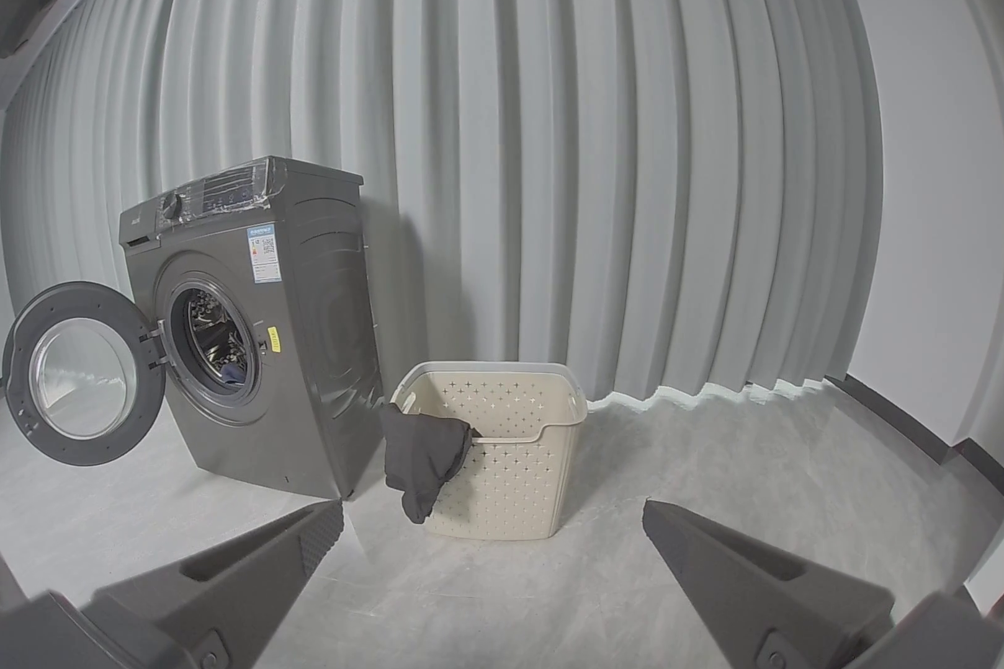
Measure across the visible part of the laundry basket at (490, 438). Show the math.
True size: about 41.9 cm
Edges: (490, 363), (490, 539)
Size in the image = 539 - 363 = 176 px
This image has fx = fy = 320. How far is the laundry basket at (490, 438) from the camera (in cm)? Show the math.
Distance = focal length * true size / size in the image = 320 * 41.9 / 176 = 76.2 cm
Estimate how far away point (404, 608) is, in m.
0.521
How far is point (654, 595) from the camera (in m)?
0.513
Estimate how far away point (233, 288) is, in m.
0.573
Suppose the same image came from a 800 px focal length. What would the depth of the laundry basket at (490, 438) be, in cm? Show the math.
Distance = focal length * true size / size in the image = 800 * 41.9 / 176 = 190.5 cm
